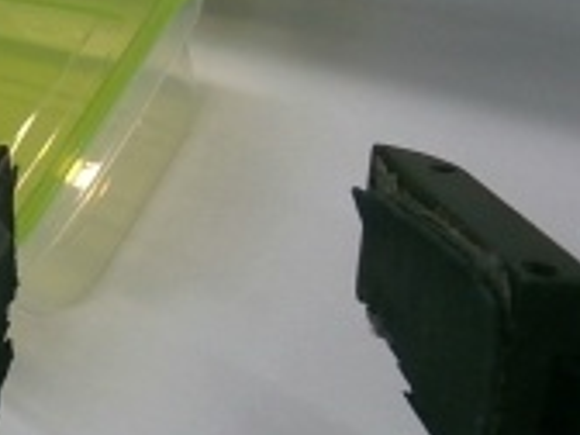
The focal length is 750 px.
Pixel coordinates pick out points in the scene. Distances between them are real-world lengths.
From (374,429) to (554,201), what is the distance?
0.07 m

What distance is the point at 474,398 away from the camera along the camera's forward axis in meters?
0.08

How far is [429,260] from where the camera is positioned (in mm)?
90

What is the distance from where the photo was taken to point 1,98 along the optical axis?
22.9 cm

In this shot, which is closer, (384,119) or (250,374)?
(250,374)

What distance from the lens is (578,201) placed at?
7.49 inches

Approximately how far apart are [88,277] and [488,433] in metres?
0.15

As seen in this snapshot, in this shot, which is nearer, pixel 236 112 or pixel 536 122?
pixel 536 122

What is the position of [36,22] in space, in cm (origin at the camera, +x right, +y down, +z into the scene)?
(-8.3, -6.4, 23.4)

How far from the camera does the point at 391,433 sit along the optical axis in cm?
17.5

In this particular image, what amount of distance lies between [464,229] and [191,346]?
122 millimetres

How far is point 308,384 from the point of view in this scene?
0.18 m

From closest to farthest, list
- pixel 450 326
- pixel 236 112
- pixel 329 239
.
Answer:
pixel 450 326
pixel 329 239
pixel 236 112

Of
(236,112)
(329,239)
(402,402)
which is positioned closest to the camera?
(402,402)

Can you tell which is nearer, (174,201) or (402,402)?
(402,402)

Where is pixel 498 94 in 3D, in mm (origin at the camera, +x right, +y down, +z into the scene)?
(53, -32, 209)

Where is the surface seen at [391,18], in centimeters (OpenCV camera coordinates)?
(2.9, -5.9, 23.0)

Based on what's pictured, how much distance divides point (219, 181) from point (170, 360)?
0.05 m

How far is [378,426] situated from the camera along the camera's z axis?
176 mm

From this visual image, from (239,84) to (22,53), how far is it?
73 mm

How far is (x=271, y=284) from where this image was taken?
19.9cm

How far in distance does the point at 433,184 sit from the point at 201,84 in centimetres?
15.4

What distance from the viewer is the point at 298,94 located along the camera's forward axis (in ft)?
0.74
